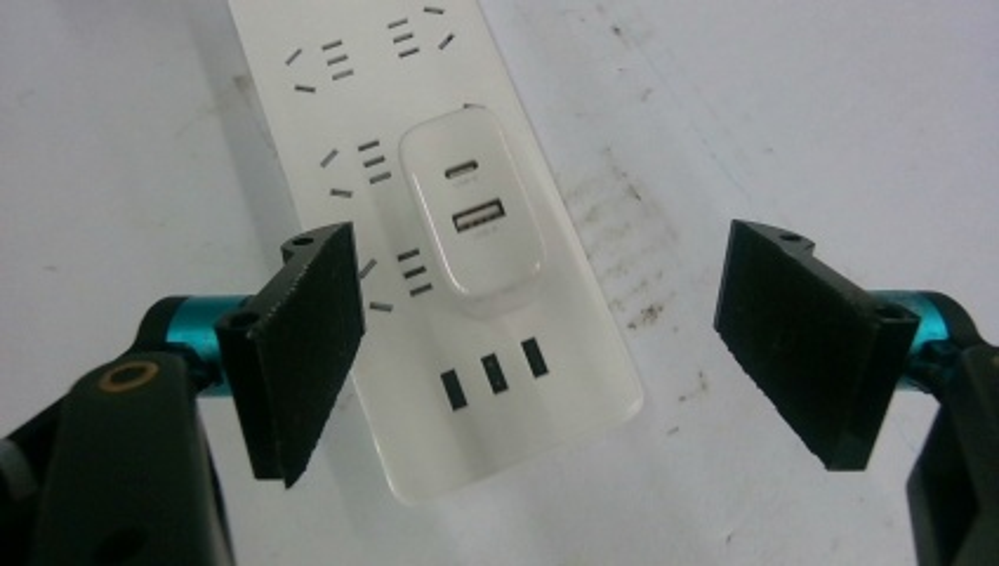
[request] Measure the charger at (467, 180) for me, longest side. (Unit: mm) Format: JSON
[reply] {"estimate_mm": 68}
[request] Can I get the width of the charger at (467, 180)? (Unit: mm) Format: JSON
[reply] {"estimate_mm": 35}
